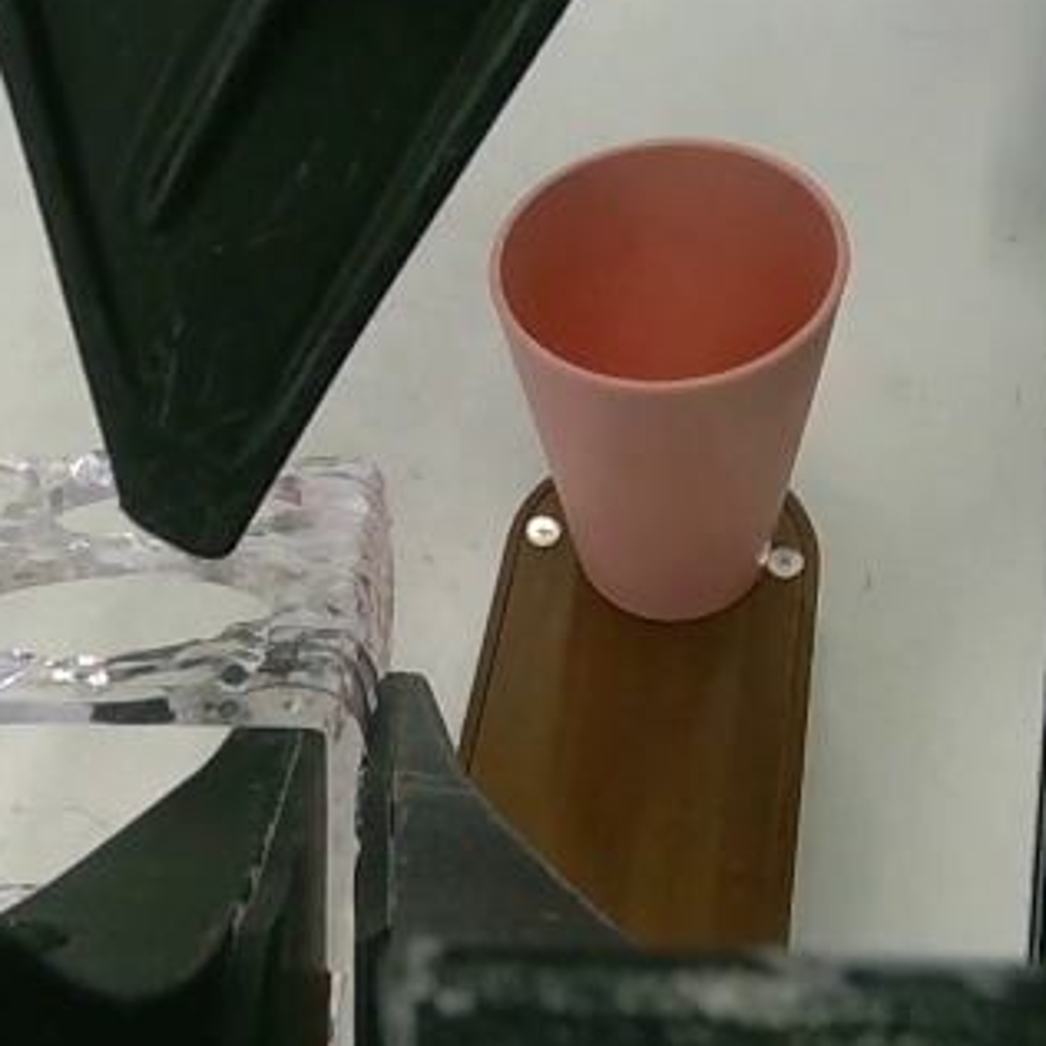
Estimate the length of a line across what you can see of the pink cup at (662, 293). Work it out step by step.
Physical size ~ 12.7 cm
Edge pixels: (586, 570), (704, 143)
Size in pixels = sqrt((704 - 586)**2 + (570 - 143)**2) = 443 px
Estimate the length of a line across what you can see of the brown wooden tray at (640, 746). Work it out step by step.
Physical size ~ 9.9 cm
Edge pixels: (470, 702), (804, 730)
Size in pixels = sqrt((804 - 470)**2 + (730 - 702)**2) = 335 px
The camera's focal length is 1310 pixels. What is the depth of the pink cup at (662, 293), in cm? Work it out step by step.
Depth = focal length * physical size / size in pixels = 1310 * 12.7 / 443 = 37.6 cm
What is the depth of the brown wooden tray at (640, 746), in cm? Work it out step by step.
Depth = focal length * physical size / size in pixels = 1310 * 9.9 / 335 = 38.7 cm
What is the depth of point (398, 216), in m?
0.13
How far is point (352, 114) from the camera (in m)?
0.13
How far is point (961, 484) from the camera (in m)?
0.45
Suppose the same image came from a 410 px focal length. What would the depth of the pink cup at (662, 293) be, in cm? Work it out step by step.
Depth = focal length * physical size / size in pixels = 410 * 12.7 / 443 = 11.8 cm
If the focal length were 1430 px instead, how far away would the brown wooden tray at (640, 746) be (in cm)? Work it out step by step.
Depth = focal length * physical size / size in pixels = 1430 * 9.9 / 335 = 42.3 cm
